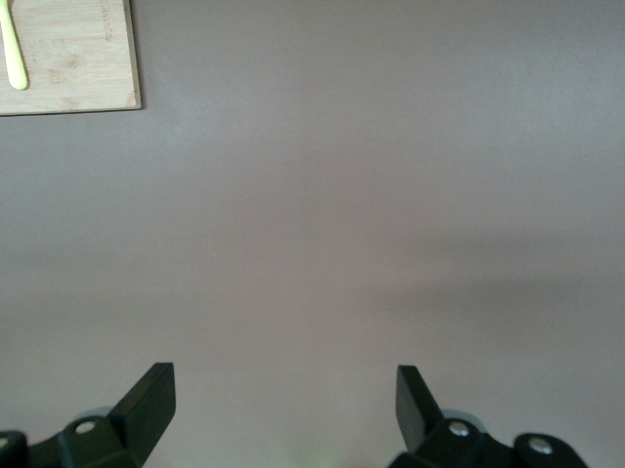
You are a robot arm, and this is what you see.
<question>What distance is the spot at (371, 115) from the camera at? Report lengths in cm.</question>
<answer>53.5 centimeters</answer>
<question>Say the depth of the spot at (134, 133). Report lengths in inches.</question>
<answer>21.7 inches</answer>
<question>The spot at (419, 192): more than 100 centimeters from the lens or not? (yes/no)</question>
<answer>No</answer>
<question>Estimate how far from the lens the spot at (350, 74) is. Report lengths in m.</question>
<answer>0.524 meters</answer>
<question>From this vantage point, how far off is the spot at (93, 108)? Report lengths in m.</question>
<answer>0.536 meters</answer>
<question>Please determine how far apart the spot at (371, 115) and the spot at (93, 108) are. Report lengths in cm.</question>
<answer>39.7 centimeters</answer>
